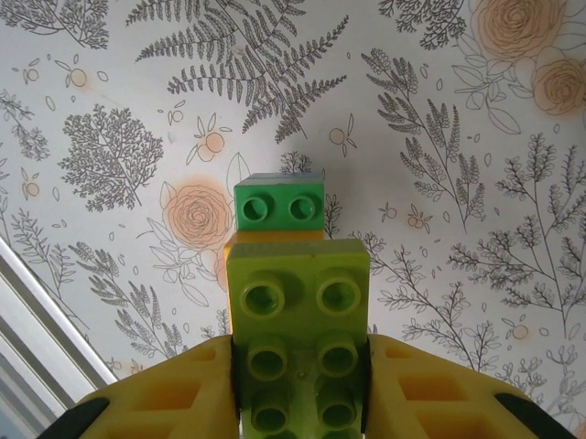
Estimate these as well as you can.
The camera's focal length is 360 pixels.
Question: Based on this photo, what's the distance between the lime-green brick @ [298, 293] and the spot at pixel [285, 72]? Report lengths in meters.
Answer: 0.142

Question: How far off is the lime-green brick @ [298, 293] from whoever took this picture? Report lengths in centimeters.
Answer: 7.9

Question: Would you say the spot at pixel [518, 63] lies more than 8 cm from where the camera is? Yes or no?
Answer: Yes

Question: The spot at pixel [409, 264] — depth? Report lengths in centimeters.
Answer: 20.7

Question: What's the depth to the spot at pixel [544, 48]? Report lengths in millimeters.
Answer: 176

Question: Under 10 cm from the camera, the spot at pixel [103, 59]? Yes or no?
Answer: No

